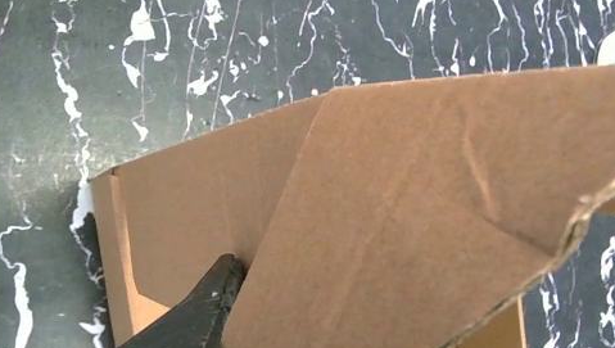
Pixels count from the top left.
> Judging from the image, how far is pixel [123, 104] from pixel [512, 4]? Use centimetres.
34.8 centimeters.
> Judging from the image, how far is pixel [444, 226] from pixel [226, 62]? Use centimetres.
29.8 centimeters.
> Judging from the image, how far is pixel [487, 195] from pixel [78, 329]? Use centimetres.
28.2 centimeters.
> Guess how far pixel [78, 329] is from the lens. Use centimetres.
29.4 centimeters.
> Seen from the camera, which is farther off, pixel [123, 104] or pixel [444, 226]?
Pixel [123, 104].
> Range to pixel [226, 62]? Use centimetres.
35.2 centimeters.
